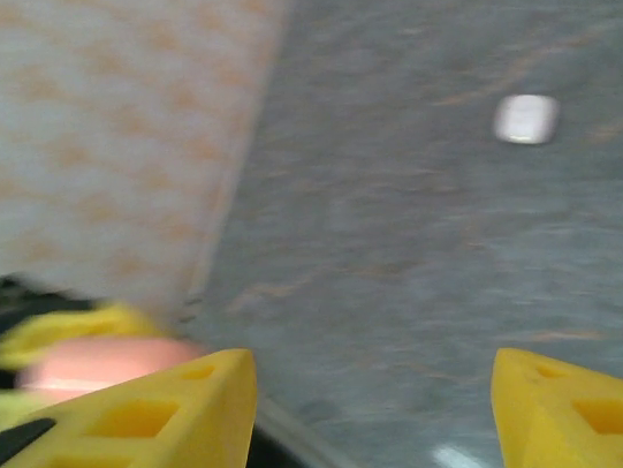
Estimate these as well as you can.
For alignment with the small white pebble-like case @ (526, 117), would you move the gripper left or right?
Answer: right
Side of the coral-pink charging case @ (82, 365) with respect to the end effector: left or right?
Answer: left
